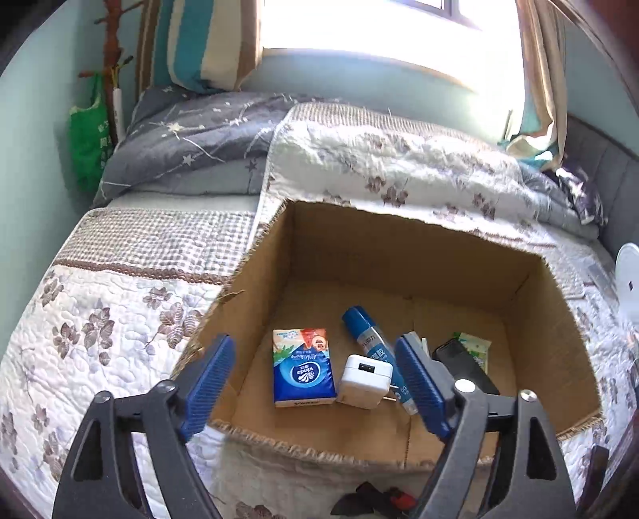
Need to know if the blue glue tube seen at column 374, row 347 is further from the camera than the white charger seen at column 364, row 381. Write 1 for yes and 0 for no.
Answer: 1
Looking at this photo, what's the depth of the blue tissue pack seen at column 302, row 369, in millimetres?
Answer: ~205 millimetres
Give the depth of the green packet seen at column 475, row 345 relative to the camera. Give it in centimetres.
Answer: ~23.6 centimetres
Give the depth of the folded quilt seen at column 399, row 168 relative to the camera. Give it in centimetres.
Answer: ~52.0 centimetres
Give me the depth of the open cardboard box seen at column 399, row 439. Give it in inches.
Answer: ~7.2 inches
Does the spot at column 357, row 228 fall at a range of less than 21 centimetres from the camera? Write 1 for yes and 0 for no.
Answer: 0
